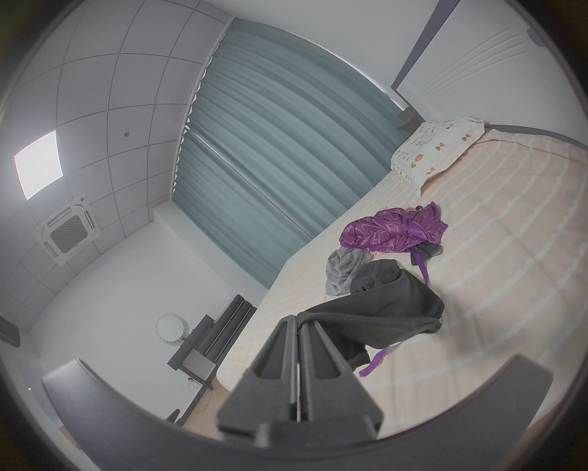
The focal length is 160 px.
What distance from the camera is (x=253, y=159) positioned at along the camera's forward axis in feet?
5.81

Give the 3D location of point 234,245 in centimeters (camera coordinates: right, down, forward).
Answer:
(-107.2, 17.2, 274.2)

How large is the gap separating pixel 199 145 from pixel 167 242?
6.620 feet

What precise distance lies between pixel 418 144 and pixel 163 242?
3.89 meters

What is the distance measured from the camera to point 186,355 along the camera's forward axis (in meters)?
1.68

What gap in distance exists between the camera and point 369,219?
0.58 m

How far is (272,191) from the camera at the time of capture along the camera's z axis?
1.91 m

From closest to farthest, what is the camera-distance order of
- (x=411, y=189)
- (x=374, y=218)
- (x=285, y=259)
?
(x=374, y=218) < (x=411, y=189) < (x=285, y=259)

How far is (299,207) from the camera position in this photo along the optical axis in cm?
190.4

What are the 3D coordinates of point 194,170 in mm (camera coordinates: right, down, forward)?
(-1589, -1040, 2185)

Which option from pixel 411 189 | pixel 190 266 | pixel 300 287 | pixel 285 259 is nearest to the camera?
pixel 411 189

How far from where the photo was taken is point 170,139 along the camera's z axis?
1.79m

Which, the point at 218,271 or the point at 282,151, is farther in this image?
the point at 218,271

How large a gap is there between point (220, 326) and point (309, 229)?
2082 mm

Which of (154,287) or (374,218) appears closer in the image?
(374,218)

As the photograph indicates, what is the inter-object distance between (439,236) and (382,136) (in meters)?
1.33

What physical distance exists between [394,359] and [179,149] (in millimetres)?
3241

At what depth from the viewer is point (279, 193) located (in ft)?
6.22

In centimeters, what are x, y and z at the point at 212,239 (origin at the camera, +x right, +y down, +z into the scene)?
(-159.4, 7.3, 290.8)

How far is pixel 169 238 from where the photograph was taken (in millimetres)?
2710

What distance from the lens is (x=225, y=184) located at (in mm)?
2107

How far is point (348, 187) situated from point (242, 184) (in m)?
1.35

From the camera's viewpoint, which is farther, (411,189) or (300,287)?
(300,287)
